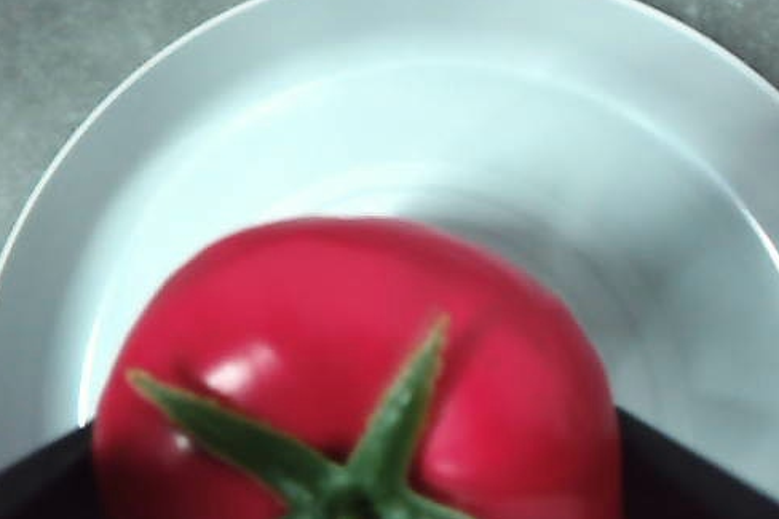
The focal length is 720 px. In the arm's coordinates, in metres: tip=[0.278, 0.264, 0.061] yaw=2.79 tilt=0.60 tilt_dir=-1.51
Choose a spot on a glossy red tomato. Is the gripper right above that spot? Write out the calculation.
Glossy red tomato: at (364, 374)
Spot straight below the gripper: (366, 431)
Offset right in the image ≈ 0.007 m
Offset up in the image ≈ 0.009 m
Image right, in the arm's axes = (cos(yaw), sin(yaw)) = (cos(2.79), sin(2.79)) = (-0.939, 0.344)
Image up, in the arm's axes = (-sin(yaw), cos(yaw)) = (-0.344, -0.939)
Move = offset right × image right + offset up × image up = 0.007 × (-0.939, 0.344) + 0.009 × (-0.344, -0.939) = (-0.010, -0.006) m
Target = tip + move = (0.278, 0.264) + (-0.010, -0.006) = (0.268, 0.258) m
Length of the move = √((-0.010)² + (-0.006)²) = 0.012 m
Lined up (within 0.02 m)? 0.012 < 0.02, so yes
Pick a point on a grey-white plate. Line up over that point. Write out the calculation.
Grey-white plate: at (476, 87)
Spot straight below the gripper: (366, 431)
Offset right in the image ≈ 0.017 m
Offset up in the image ≈ 0.071 m
Image right, in the arm's axes = (cos(yaw), sin(yaw)) = (cos(2.79), sin(2.79)) = (-0.939, 0.344)
Image up, in the arm's axes = (-sin(yaw), cos(yaw)) = (-0.344, -0.939)
Move = offset right × image right + offset up × image up = 0.017 × (-0.939, 0.344) + 0.071 × (-0.344, -0.939) = (-0.040, -0.061) m
Target = tip + move = (0.278, 0.264) + (-0.040, -0.061) = (0.238, 0.203) m
Length of the move = √((-0.040)² + (-0.061)²) = 0.073 m
Lined up before the move (within 0.02 m)? 0.073 ≥ 0.02, so no
